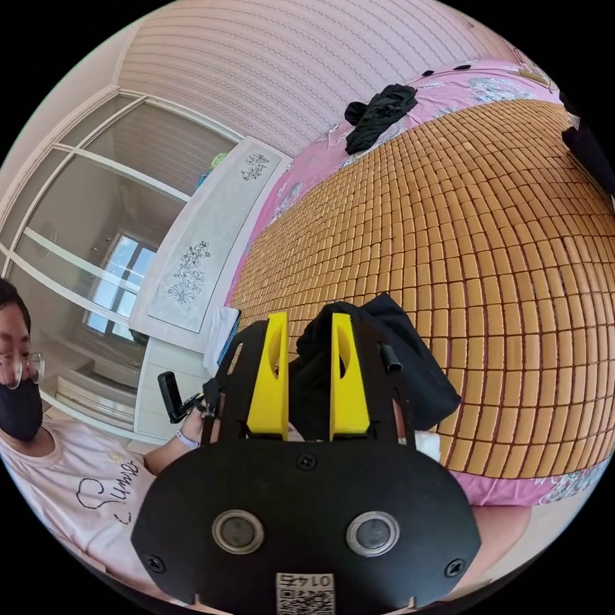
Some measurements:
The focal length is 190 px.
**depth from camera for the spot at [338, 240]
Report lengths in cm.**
43.2 cm

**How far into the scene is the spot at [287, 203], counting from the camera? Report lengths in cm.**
91.6 cm

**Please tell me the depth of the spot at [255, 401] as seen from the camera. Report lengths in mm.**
65 mm

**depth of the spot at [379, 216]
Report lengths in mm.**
358 mm

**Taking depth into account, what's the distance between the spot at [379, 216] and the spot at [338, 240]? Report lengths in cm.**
11.1 cm

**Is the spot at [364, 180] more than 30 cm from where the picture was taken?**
Yes

